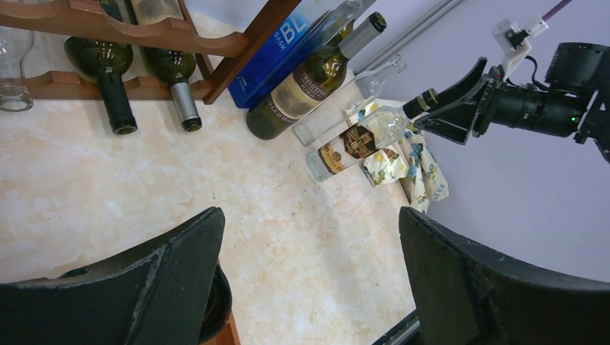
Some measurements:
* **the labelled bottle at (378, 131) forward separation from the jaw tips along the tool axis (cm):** 32
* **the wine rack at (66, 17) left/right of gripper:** left
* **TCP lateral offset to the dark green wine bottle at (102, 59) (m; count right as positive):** -0.26
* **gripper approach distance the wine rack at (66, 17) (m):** 0.21
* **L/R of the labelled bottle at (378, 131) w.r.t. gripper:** right
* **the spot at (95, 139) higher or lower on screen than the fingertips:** higher
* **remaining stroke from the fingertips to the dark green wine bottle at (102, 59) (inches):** 11
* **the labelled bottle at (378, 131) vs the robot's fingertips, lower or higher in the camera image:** higher
